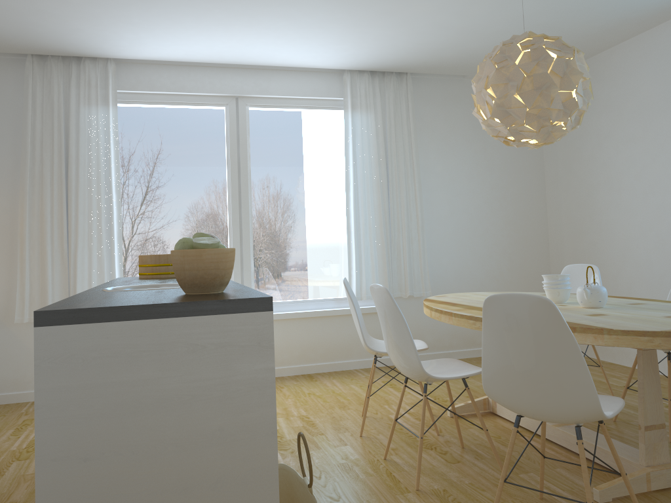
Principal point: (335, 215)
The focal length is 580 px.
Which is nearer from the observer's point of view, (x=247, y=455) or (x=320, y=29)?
(x=247, y=455)

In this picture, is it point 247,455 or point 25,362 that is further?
point 25,362

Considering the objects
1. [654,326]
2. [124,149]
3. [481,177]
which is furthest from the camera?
[481,177]

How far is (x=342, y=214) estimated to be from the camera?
5.36 meters

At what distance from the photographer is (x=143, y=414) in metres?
1.50

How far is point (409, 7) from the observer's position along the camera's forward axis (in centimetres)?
396

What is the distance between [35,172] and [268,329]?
3708mm

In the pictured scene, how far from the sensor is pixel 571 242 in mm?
5501

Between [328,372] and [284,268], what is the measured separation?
39.0 inches

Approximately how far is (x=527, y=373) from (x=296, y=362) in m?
3.30

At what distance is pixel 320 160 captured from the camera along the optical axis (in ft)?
17.5

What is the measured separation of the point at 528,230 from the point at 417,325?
4.93 ft

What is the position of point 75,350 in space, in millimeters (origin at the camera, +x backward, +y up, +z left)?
(-1464, -341, 656)

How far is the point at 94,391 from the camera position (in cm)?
147

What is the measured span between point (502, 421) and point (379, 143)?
2710 mm

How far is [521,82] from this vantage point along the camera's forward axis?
9.67ft

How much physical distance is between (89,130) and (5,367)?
1941 millimetres

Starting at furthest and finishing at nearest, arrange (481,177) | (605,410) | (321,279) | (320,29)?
1. (481,177)
2. (321,279)
3. (320,29)
4. (605,410)

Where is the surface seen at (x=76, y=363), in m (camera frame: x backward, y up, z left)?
(-1.46, -0.38, 0.65)

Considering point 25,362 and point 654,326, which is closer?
point 654,326

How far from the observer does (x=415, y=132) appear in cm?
544

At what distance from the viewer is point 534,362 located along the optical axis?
6.47 feet

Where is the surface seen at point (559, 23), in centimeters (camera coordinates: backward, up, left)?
(-435, 144, -168)
